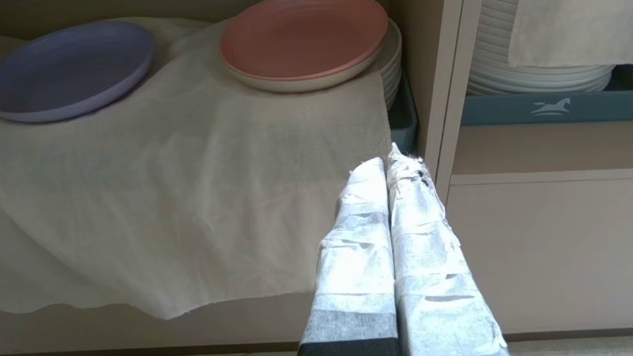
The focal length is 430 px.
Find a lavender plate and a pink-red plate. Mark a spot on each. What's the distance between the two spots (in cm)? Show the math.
Lavender plate: pixel (74, 70), depth ≈ 51.5 cm
Pink-red plate: pixel (311, 33), depth ≈ 52.5 cm
Difference across the image ≈ 28.9 cm
Depth difference = 52.5 - 51.5 = 1.0 cm
Straight-line distance = √(difference across the image² + depth difference²) = √(28.9² + 1.0²) = 28.9 cm
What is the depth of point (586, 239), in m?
0.540
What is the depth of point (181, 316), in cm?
63.9
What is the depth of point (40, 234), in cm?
47.3
